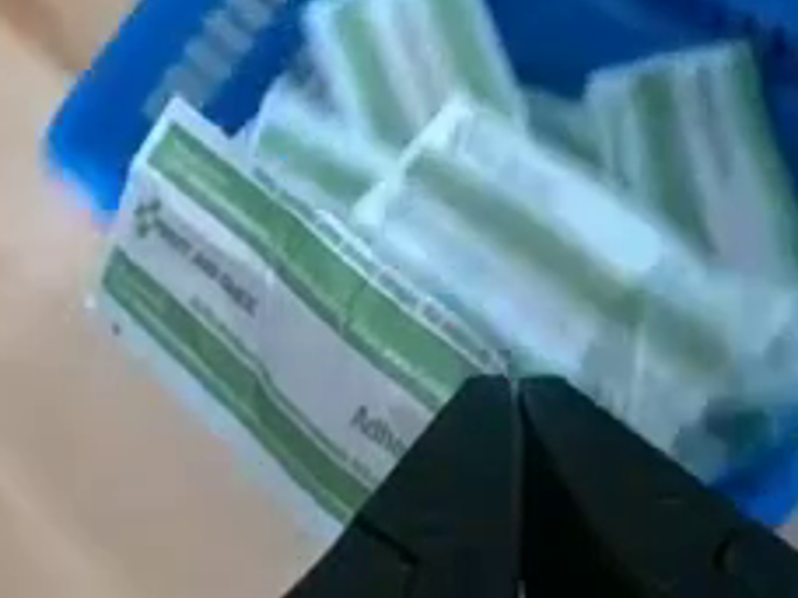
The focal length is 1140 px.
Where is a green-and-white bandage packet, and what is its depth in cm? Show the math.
Position in the image: (404, 43)
Edge pixels: (331, 91), (494, 28)
Span in the image = √((494 − 331)² + (91 − 28)²) = 175 px
Physical span ≈ 3.5 cm
Depth = focal length × physical span ÷ span in the image = 1140 × 3.5 ÷ 175 = 22.8 cm
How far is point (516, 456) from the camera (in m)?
0.086
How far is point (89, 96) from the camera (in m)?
0.224
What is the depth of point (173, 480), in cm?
25.9
